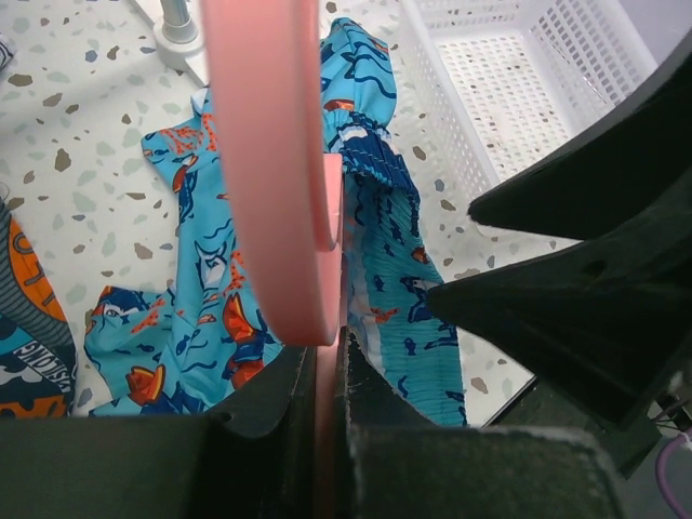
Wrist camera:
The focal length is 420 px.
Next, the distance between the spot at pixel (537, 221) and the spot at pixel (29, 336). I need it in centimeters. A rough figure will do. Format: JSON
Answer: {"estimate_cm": 38}
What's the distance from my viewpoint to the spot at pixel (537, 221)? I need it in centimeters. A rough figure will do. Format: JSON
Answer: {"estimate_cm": 19}
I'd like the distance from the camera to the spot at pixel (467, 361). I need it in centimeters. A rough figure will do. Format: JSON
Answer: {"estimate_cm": 43}
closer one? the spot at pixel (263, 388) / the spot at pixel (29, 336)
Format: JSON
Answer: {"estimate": "spot at pixel (263, 388)"}
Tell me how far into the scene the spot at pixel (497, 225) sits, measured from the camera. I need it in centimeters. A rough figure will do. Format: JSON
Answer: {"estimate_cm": 20}
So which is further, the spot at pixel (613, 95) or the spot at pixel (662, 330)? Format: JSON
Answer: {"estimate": "spot at pixel (613, 95)"}
